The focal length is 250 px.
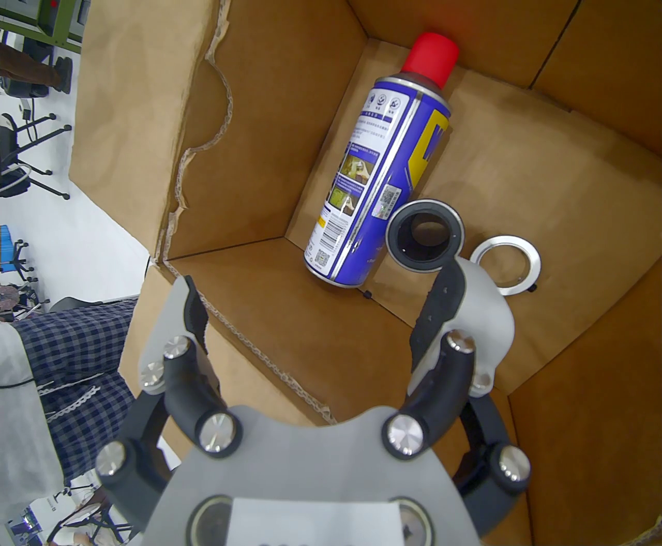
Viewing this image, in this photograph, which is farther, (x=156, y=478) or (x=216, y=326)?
(x=216, y=326)

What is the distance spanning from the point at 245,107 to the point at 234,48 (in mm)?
34

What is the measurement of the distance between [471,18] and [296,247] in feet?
0.78

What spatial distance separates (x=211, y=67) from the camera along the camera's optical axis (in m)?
0.13

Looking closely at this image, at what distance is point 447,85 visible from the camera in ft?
0.63

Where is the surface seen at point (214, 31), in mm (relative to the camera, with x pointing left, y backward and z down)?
(56, -121, -124)

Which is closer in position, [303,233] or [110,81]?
[110,81]

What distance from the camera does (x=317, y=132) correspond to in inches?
9.29

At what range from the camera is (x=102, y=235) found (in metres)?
1.79

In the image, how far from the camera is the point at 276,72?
163mm

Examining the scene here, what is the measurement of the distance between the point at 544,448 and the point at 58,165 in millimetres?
3212

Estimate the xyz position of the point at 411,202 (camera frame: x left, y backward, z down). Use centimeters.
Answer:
(-6.1, -16.3, -4.2)

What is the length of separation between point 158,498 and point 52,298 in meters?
3.77

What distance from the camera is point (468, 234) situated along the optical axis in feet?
0.69

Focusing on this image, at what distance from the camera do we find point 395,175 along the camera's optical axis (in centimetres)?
17.3

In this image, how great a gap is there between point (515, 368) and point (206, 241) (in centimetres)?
29.5

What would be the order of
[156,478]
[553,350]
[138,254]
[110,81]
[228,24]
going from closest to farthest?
[156,478] → [228,24] → [110,81] → [553,350] → [138,254]

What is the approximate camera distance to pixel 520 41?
0.403 feet

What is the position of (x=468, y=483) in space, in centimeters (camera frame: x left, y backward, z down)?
(-4.1, -6.1, 6.0)

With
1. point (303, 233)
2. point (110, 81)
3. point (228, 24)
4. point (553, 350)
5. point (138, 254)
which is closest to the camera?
point (228, 24)

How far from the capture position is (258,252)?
0.812 feet

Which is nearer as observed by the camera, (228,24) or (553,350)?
(228,24)

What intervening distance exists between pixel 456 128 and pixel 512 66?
5.4 cm
